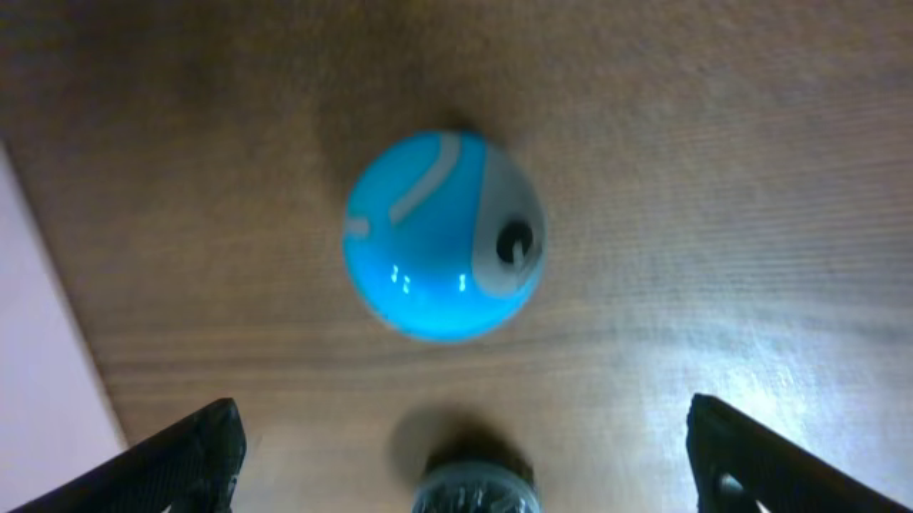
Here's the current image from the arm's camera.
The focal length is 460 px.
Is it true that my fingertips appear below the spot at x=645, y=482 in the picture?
no
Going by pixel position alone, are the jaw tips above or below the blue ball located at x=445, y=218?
below
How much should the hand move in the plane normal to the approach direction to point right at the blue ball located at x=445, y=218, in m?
left 0.002 meters and up 0.032 meters
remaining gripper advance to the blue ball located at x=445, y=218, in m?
about 0.036 meters
